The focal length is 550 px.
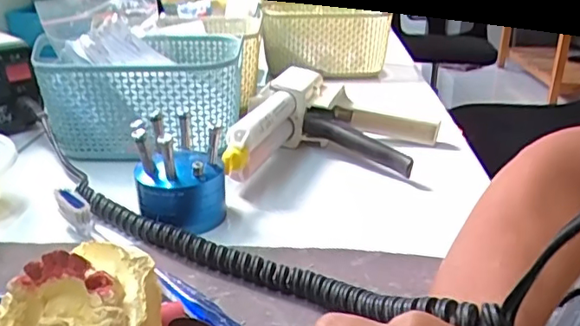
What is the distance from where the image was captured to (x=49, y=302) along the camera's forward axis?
0.198m

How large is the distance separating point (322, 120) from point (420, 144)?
0.301 ft

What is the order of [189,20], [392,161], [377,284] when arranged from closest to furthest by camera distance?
[377,284]
[392,161]
[189,20]

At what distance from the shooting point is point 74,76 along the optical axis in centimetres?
42.5

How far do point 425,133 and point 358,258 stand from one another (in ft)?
0.618

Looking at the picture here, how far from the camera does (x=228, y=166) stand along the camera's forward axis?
15.16 inches

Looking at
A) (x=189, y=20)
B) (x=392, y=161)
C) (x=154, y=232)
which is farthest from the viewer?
(x=189, y=20)

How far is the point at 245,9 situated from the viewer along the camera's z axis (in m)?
0.642

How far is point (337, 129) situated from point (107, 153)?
190mm

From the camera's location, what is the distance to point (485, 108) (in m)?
1.593

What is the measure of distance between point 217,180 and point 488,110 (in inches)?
55.04

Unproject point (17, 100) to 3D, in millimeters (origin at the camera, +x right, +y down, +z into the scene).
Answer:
(-249, -57, 506)

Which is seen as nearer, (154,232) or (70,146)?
(154,232)

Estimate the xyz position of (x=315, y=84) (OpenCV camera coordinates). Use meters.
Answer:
(0.023, -0.069, 0.488)

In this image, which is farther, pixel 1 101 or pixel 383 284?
pixel 1 101

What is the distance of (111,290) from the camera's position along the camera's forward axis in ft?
0.600

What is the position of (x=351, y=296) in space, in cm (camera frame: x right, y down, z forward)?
(2.9, 6.5, 26.7)

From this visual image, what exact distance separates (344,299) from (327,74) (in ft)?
1.470

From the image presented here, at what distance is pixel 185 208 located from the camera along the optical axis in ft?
1.149

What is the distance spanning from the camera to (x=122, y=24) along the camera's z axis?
1.612 ft

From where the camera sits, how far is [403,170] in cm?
42.1
